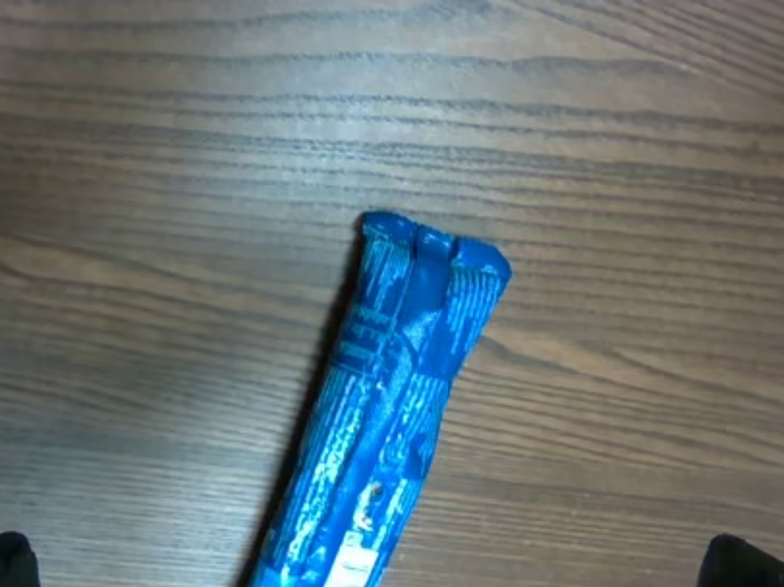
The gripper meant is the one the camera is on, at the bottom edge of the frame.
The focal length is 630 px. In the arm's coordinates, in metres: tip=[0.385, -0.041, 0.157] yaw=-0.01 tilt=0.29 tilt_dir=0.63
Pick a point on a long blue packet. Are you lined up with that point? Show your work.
Long blue packet: pixel (435, 277)
Going straight down, the gripper lands at: (262, 318)
Gap right in the image: about 0.064 m
Gap up in the image: about 0.019 m
Image right, in the arm's axes = (cos(yaw), sin(yaw)) = (cos(-0.01), sin(-0.01)) = (1.000, -0.010)
Image up, in the arm's axes = (-sin(yaw), cos(yaw)) = (0.010, 1.000)
Move = gap right * image right + gap up * image up = 0.064 * (1.000, -0.010) + 0.019 * (0.010, 1.000) = (0.064, 0.018) m
Goal = tip + move = (0.385, -0.041) + (0.064, 0.018) = (0.449, -0.023) m
Distance to move = sqrt(0.064^2 + 0.018^2) = 0.066 m
Lined up (within 0.02 m)? 0.066 >= 0.02, so no
